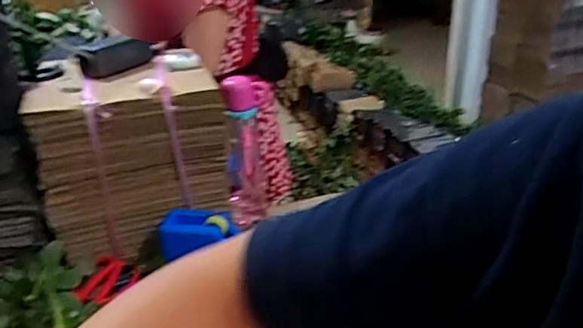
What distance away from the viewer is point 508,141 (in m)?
0.243

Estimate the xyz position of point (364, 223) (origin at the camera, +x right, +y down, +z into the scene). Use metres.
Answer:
(0.038, 0.031, 0.276)

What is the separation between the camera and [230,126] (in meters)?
0.886

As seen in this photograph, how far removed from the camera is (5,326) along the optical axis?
2.389 ft

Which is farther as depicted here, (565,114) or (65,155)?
(65,155)

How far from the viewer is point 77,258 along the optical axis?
0.885 meters

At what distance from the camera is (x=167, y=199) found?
35.24 inches

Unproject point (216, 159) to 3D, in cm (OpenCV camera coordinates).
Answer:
(-12.5, -0.8, 88.8)

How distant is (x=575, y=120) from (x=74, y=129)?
723 mm

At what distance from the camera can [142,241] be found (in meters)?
0.914

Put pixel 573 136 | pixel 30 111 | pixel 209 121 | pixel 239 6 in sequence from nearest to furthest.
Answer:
1. pixel 573 136
2. pixel 30 111
3. pixel 209 121
4. pixel 239 6

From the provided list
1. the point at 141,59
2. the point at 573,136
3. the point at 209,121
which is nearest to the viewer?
the point at 573,136

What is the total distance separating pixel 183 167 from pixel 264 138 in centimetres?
90.3

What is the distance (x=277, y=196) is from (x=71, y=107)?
113.2cm

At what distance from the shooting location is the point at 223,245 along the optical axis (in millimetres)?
335

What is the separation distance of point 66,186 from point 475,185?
2.393 feet

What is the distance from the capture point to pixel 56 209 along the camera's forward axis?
83.9 cm

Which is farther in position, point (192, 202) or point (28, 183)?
point (192, 202)

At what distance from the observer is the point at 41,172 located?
2.653ft

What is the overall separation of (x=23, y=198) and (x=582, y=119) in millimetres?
797

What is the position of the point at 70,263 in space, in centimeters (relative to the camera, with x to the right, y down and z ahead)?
(-36.9, 16.7, 88.5)

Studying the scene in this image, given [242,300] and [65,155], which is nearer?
[242,300]
